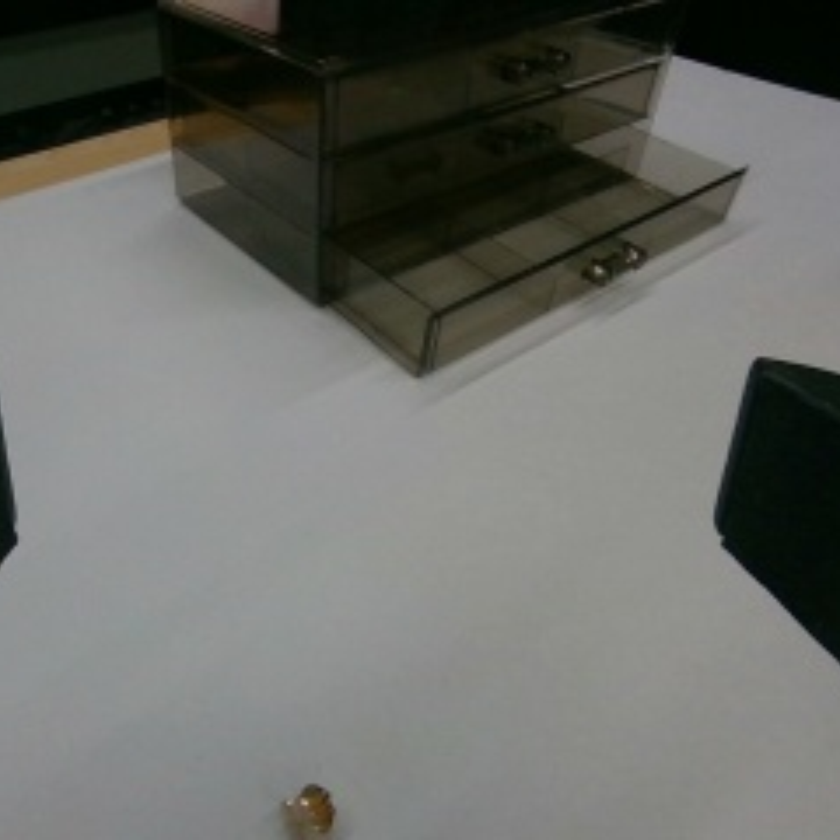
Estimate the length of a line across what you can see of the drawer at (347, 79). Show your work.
True span ≈ 20.2 cm
Edge pixels: (180, 80), (593, 78)
Span in pixels = √((593 − 180)² + (80 − 78)²) = 413 px
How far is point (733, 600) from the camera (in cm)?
23.5
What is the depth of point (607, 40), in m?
0.365
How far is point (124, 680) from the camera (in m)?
0.216
